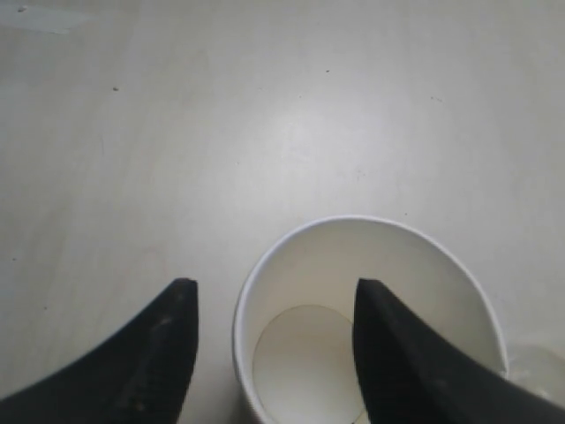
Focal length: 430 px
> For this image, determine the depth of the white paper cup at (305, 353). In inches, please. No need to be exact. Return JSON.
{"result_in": 8}
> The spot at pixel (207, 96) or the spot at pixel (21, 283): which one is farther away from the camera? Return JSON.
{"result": "spot at pixel (207, 96)"}
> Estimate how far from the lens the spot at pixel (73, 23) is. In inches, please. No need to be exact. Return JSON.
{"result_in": 11}
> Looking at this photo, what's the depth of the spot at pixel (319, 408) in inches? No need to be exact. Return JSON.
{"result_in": 7}
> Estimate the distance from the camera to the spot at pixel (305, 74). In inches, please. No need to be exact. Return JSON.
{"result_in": 11}
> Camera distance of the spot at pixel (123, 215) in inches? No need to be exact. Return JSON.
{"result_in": 8}
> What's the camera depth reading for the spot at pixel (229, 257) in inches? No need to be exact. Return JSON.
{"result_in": 8}
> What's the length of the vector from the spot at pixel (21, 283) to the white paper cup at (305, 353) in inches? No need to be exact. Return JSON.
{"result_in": 5}
